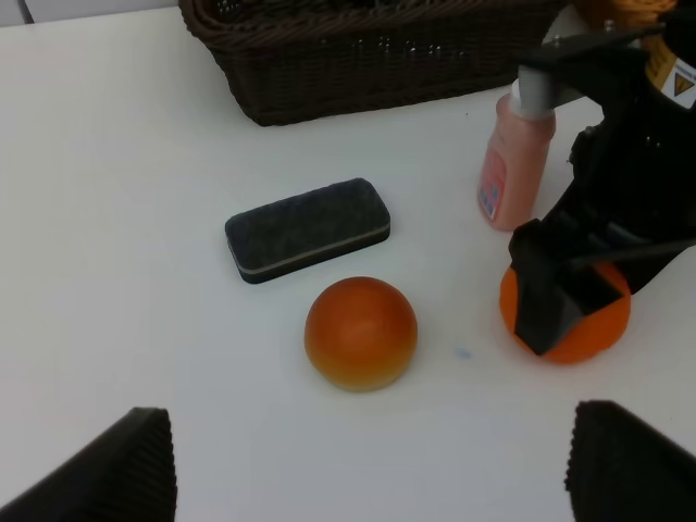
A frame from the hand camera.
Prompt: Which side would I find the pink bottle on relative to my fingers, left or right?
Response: right

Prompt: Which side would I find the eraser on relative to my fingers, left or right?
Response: left

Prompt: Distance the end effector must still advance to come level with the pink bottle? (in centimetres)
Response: 31.3 centimetres

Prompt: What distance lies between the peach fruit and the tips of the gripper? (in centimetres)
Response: 25.3 centimetres

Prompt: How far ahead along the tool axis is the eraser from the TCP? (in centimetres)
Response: 32.8 centimetres

